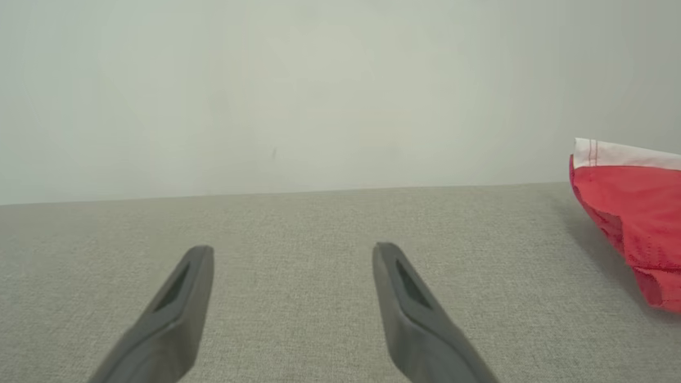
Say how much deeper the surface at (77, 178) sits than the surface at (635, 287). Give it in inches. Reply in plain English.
Relative to the surface at (635, 287), the surface at (77, 178) is further back by 14.7 inches.
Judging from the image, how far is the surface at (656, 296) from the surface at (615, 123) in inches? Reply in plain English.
The 3D distance between the surface at (656, 296) and the surface at (615, 123) comes to 15.2 inches.
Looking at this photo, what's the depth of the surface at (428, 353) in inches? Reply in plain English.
The surface at (428, 353) is at a depth of 3.0 inches.
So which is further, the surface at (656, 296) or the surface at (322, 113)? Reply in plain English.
Comparing the surface at (322, 113) and the surface at (656, 296), the more distant object is the surface at (322, 113).
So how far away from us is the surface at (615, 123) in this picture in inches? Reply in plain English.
The surface at (615, 123) is at a depth of 21.6 inches.
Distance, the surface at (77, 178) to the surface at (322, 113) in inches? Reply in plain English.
The surface at (77, 178) and the surface at (322, 113) are 17.1 inches apart.
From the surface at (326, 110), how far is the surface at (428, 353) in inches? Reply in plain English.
From the surface at (326, 110) to the surface at (428, 353) it is 20.3 inches.
